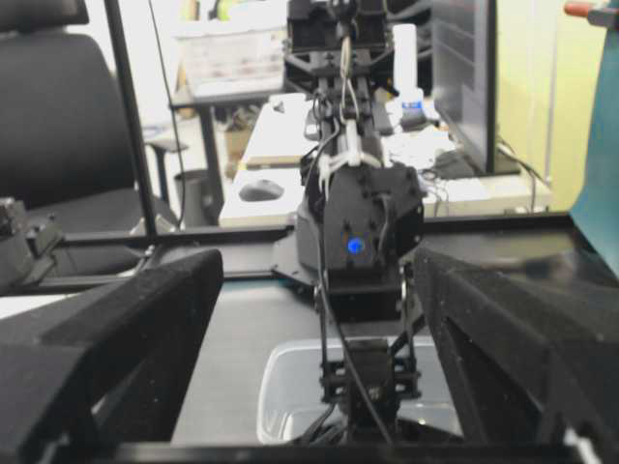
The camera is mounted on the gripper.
1. how far between the point at (x=529, y=326) and the point at (x=364, y=240)
Use cm. No need to be exact. Write numbers in words.
Thirty-five centimetres
2. What distance separates the point at (x=165, y=372) from the point at (x=174, y=320) (cm)? No need to be exact. Write numbers in words.
One centimetre
3. Say the depth of the point at (x=191, y=288). Use cm. No need to be exact. Write numbers in words.
Fourteen centimetres
4. distance the point at (x=501, y=365) and the point at (x=69, y=316)
Use cm. No need to be exact. Write numbers in words.
Seven centimetres
5. Find the depth of the point at (x=174, y=320). Use cm. No need to be exact. Write numbers in words.
Thirteen centimetres
6. How far is the point at (x=165, y=372) from me, looking through this camera (cm)? No need to be exact. Write numbers in words.
Thirteen centimetres
